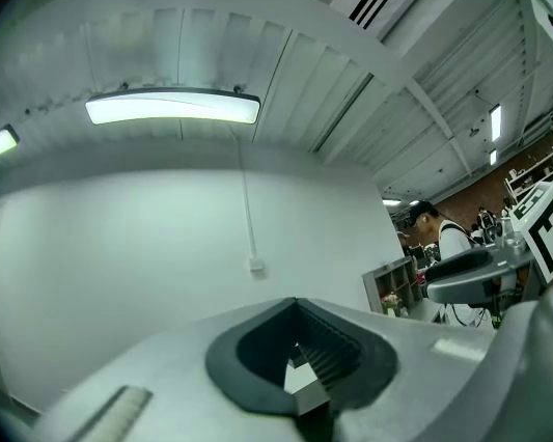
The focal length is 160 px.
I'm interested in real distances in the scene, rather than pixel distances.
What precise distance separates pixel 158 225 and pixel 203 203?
0.371m

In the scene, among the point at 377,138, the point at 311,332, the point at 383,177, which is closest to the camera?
the point at 311,332

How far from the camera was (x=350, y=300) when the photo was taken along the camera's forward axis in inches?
48.48

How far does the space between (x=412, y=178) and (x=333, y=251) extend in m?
3.338

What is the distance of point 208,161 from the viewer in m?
1.334

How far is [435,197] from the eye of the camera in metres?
4.053

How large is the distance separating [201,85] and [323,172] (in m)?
1.513

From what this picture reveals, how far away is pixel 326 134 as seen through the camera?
160.6 centimetres

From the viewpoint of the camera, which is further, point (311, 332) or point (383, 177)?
point (383, 177)

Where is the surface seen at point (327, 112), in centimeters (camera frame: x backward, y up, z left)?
(-133.2, 110.0, -49.0)

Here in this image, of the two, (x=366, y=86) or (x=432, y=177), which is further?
(x=432, y=177)

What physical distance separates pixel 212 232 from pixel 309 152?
1.508 metres

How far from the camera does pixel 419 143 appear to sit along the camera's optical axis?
1.772 m

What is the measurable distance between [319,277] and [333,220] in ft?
2.022

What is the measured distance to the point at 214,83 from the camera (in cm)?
95.4

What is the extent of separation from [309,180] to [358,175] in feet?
3.132

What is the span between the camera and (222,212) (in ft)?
3.927

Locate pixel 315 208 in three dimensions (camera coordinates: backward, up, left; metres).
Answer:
(-1.523, 0.130, -0.393)

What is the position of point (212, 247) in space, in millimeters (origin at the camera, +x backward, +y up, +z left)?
(-1071, -186, 455)

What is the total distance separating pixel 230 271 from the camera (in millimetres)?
1046

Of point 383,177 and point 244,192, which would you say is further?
point 383,177

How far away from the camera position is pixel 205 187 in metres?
1.233

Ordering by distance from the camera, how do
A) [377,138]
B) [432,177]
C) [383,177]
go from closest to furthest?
[377,138]
[383,177]
[432,177]
